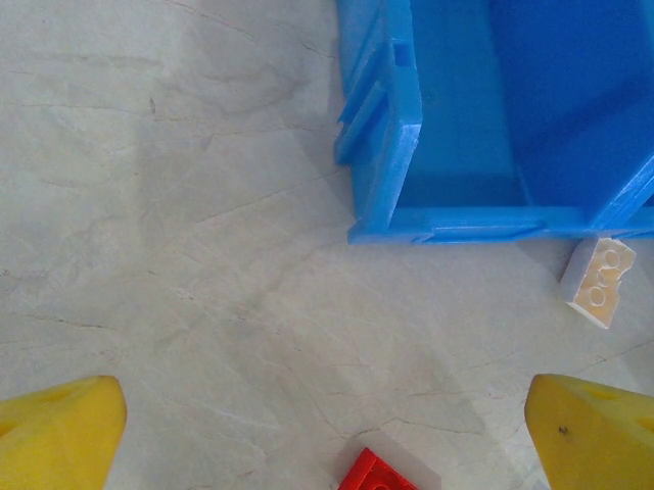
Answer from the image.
Switching this landscape shot to portrait by rotating it 90 degrees to the right, is the red brick seen at [378, 473] above or below the beige brick seen at [600, 281]?

Above

To touch the beige brick seen at [600, 281] and then the red brick seen at [378, 473], should the gripper travel to the left or right?

Left

A scanner reads this picture one horizontal line at a time, beginning with the top line. Which of the beige brick seen at [600, 281] or the red brick seen at [378, 473] does it reach first?

The beige brick

If your eyes travel down the frame, which of the beige brick seen at [600, 281] or the red brick seen at [378, 473] is the final one they meet?

The red brick

